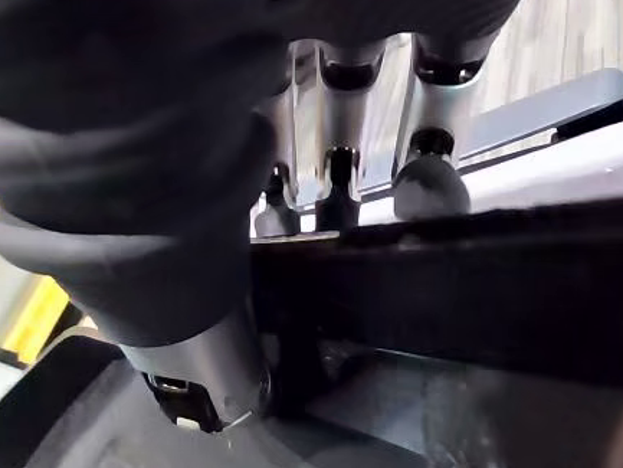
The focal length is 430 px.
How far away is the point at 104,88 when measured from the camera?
45 millimetres

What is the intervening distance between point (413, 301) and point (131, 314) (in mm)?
57

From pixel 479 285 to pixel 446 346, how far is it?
1.7 centimetres

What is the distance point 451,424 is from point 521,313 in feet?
0.088

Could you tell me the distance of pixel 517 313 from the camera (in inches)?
3.37

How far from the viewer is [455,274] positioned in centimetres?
8.8

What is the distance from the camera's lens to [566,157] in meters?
0.130

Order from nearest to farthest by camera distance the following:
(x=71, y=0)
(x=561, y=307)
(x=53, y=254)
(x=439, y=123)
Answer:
(x=71, y=0) < (x=53, y=254) < (x=561, y=307) < (x=439, y=123)

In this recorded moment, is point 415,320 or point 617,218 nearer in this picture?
point 617,218

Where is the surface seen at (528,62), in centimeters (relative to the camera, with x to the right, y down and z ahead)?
(41.1, -32.3, 91.6)

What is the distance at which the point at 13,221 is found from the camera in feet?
0.188

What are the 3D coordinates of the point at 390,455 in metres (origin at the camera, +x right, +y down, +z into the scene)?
(0.017, 0.049, 0.095)

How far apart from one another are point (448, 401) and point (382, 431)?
0.017 meters

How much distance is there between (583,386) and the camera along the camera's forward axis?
0.082 m

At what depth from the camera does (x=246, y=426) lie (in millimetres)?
116

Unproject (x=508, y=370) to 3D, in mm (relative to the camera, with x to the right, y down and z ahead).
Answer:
(39, 28, 90)

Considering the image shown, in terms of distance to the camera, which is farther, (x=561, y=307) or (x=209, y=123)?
(x=561, y=307)

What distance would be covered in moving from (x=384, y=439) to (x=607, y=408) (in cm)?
4.2

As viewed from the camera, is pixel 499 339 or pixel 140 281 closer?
pixel 140 281

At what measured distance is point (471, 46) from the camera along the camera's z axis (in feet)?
0.314

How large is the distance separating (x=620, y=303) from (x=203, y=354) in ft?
0.236

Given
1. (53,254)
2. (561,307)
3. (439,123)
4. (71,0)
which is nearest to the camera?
(71,0)

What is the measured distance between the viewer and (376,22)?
0.069 metres
